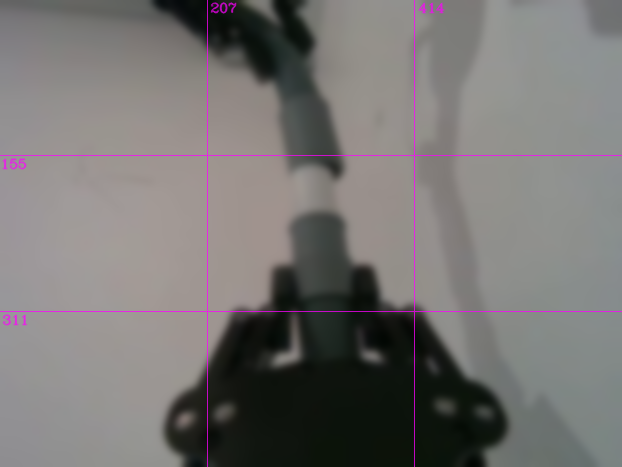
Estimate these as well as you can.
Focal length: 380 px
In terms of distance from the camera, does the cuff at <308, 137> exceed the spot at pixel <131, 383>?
no
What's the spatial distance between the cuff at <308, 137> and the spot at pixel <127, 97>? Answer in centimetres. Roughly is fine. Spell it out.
sixty centimetres
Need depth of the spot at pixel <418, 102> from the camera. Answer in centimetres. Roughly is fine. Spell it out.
twenty-six centimetres
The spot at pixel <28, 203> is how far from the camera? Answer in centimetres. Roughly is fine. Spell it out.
sixty centimetres
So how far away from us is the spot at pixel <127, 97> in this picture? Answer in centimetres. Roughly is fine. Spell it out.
sixty-six centimetres
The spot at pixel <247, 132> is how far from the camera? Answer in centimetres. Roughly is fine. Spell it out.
sixty-five centimetres
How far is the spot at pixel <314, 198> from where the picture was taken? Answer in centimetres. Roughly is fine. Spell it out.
sixteen centimetres
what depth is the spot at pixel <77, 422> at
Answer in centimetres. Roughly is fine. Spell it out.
forty-six centimetres
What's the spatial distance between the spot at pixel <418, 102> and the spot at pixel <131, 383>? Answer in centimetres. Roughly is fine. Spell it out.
forty-five centimetres
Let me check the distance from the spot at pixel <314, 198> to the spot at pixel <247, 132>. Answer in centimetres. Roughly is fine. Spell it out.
fifty-two centimetres
